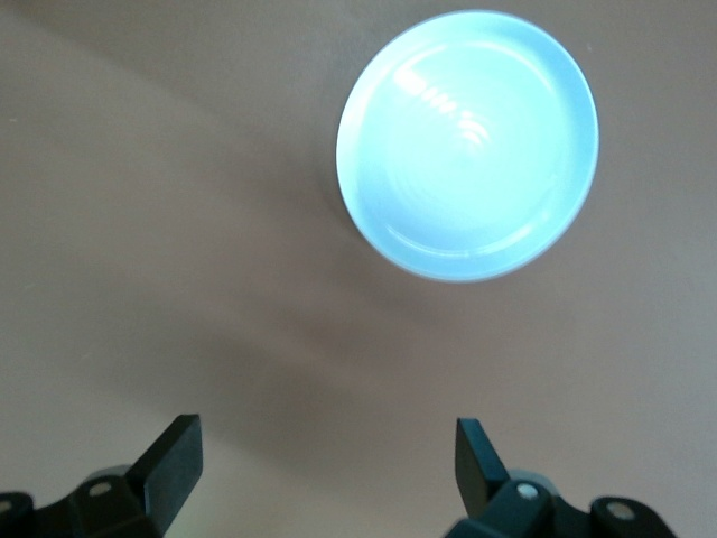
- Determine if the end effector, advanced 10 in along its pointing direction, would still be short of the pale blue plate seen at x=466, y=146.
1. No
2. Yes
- 1
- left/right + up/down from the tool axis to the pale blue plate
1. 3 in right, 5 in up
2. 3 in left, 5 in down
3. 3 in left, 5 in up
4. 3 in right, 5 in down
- 1
